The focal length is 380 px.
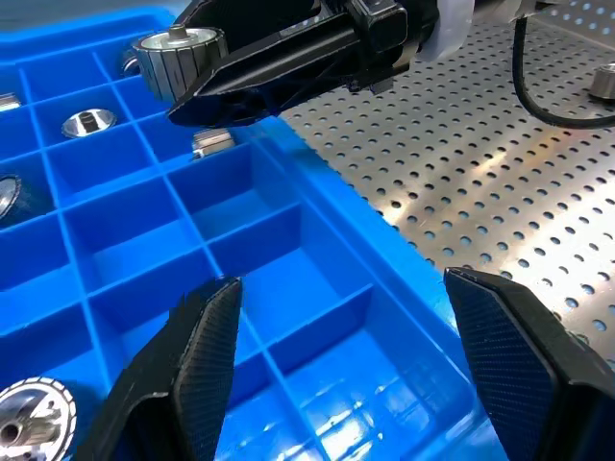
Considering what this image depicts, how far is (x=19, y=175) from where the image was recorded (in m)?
0.211

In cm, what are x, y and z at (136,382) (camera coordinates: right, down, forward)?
(-2.9, 2.5, 6.3)

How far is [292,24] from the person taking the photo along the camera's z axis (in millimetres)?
169

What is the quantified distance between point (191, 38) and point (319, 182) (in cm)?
7.6

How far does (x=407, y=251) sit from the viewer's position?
143 mm

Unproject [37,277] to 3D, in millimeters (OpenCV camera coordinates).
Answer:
(-142, 23, 196)

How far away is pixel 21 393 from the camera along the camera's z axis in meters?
0.135

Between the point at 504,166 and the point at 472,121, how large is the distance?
0.055 m

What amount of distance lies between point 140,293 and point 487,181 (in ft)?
0.748

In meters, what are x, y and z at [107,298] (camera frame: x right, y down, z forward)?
(-0.084, 0.027, 0.157)

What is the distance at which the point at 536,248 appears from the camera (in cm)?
22.5

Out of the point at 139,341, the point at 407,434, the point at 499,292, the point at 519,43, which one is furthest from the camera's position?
the point at 519,43

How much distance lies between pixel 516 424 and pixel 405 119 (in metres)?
0.270

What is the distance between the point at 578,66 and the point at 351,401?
0.401 m

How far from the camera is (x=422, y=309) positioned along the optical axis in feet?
0.433

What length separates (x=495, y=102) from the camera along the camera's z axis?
0.325 m

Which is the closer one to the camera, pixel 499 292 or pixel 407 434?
pixel 499 292

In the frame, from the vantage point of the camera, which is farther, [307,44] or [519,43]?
[519,43]

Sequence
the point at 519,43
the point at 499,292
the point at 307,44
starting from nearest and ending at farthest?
the point at 499,292
the point at 307,44
the point at 519,43

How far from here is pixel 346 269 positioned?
0.559 ft

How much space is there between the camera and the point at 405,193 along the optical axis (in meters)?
0.251

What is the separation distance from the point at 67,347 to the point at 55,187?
0.272ft

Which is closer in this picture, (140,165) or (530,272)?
(530,272)
